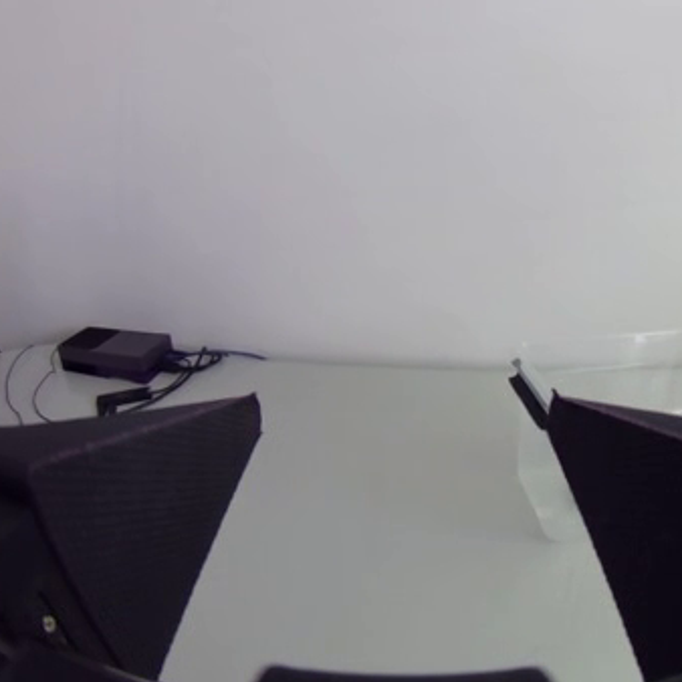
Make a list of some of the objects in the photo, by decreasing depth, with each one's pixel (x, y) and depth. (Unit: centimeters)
- black cable: [206, 358], 84.4 cm
- black power adapter box: [118, 354], 73.1 cm

